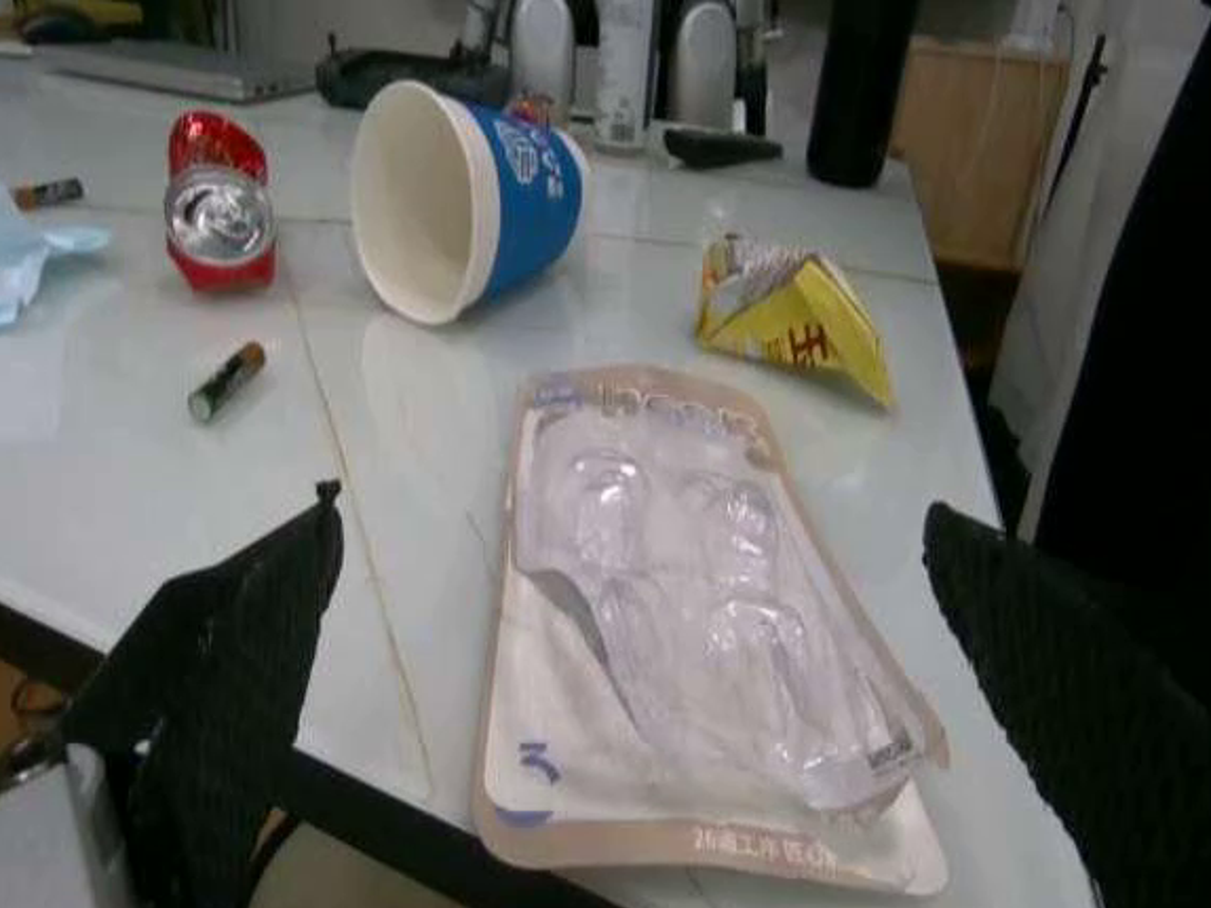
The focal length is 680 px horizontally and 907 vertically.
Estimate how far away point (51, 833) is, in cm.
6.1
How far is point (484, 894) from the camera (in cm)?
16.1
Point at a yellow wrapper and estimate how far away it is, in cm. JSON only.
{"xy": [775, 305], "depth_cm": 32.2}
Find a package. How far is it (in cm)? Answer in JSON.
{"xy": [701, 702], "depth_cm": 16.9}
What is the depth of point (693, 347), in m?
0.35
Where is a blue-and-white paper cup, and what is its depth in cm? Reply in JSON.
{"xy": [467, 191], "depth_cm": 33.5}
